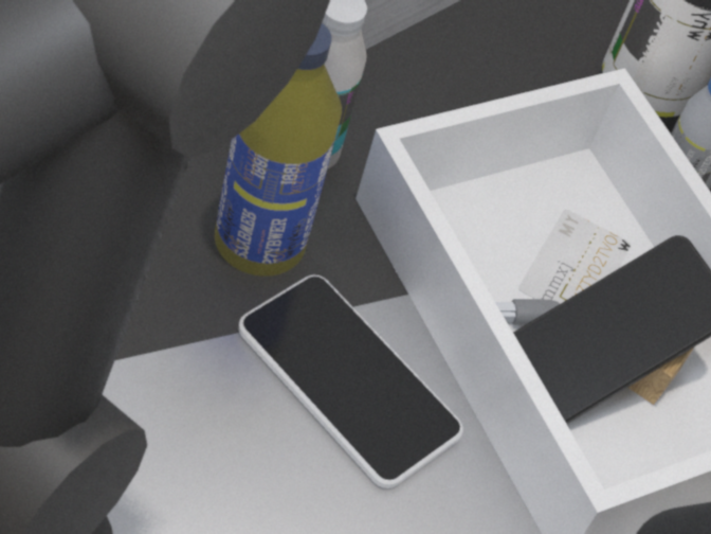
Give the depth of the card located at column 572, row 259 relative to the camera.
~114.3 centimeters
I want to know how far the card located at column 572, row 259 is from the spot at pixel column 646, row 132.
~10.1 centimeters
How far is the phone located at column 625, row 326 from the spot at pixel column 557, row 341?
~4.5 centimeters
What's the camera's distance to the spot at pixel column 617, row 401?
~108.0 centimeters
